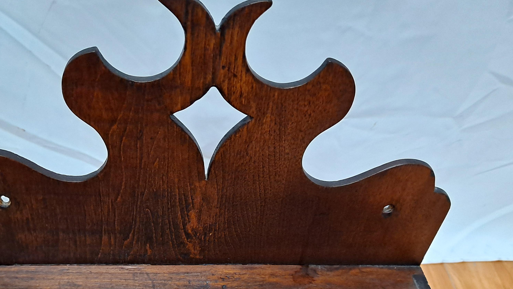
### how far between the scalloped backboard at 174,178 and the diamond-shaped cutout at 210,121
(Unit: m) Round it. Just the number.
0.24

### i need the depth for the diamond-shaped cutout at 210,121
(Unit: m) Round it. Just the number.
0.80

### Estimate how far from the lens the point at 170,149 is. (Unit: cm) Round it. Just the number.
55

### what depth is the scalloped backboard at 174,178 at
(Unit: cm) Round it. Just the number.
57

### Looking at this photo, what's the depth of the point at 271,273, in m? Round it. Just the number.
0.62

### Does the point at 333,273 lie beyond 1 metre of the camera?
No.

